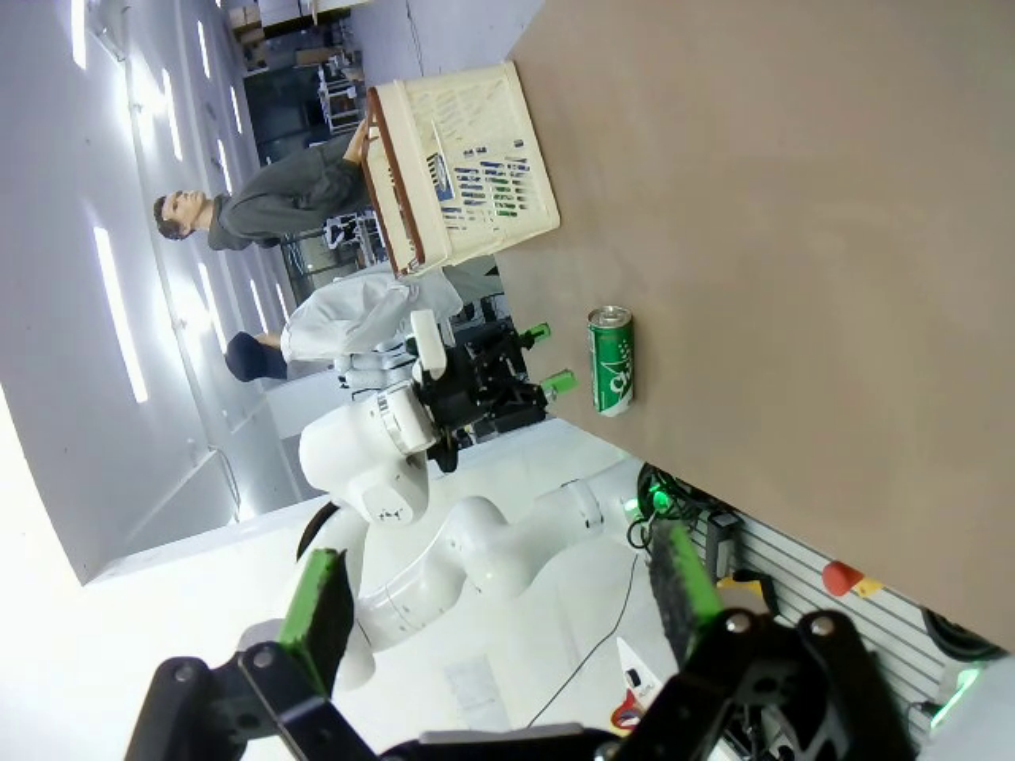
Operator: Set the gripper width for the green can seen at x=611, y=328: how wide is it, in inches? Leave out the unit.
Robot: 1.9
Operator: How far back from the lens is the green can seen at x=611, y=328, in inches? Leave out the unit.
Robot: 25.4
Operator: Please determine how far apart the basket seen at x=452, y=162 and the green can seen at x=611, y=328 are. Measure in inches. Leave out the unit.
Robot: 12.0
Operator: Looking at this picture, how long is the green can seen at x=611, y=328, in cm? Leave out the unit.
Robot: 13.8
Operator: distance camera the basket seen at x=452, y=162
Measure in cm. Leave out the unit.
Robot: 70.7
